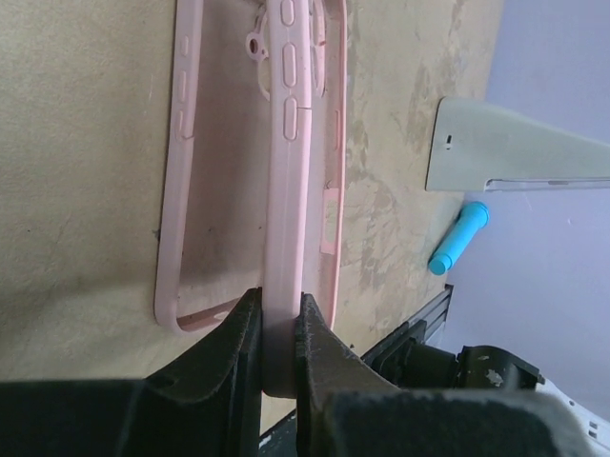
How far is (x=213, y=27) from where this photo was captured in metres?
0.162

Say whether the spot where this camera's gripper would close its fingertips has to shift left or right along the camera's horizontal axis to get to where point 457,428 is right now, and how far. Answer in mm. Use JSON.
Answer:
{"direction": "right", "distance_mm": 21}

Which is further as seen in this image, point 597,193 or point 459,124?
point 597,193

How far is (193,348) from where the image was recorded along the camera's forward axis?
0.091 m

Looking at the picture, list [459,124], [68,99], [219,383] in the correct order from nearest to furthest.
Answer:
1. [219,383]
2. [68,99]
3. [459,124]

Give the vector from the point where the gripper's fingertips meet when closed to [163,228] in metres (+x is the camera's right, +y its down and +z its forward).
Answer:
(-0.047, -0.026, 0.013)

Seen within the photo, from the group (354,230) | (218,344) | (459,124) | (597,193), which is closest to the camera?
(218,344)

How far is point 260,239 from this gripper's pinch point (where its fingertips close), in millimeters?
73

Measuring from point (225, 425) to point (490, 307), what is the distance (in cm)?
77.0

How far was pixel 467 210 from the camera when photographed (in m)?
0.714

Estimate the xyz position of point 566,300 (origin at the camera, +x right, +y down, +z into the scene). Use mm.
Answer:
(438, 120, 682)

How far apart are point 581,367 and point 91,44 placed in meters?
0.813

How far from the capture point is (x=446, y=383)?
46.4 cm

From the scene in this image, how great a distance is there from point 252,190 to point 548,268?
66.5cm

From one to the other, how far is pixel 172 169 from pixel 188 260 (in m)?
0.040

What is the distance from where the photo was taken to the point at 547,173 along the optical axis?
0.437m

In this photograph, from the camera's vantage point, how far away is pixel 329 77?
0.792ft

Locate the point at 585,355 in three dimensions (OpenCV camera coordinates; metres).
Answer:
(0.463, 0.210, 0.670)

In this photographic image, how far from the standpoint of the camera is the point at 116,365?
0.513ft

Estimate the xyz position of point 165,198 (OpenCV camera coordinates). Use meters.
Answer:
(-0.055, -0.012, 0.160)

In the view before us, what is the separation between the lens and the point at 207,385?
0.070 metres

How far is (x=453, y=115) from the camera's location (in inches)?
18.19

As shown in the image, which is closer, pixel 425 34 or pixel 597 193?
pixel 425 34

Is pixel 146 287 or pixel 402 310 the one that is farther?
pixel 402 310

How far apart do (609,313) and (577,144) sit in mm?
385

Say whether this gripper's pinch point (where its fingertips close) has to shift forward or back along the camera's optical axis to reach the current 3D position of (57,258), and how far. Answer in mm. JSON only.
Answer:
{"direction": "back", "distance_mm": 20}
